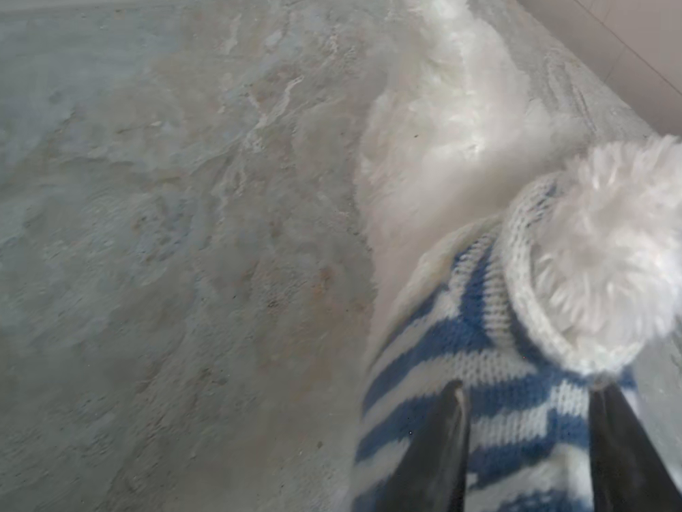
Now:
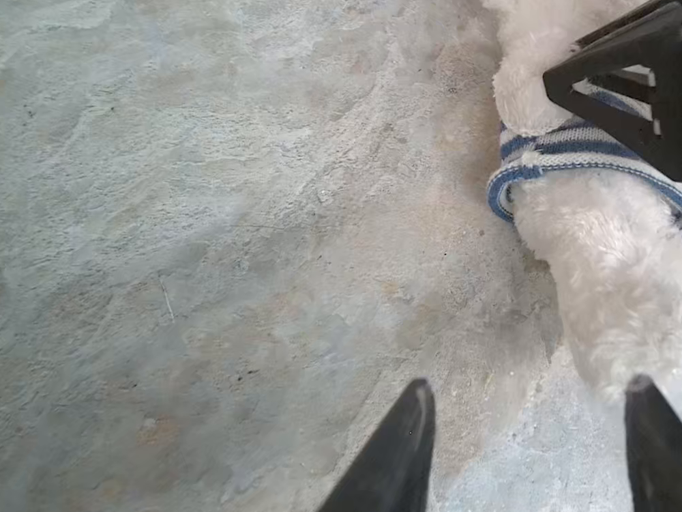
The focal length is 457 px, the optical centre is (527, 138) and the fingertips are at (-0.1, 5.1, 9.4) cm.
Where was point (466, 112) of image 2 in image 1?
[289, 321]
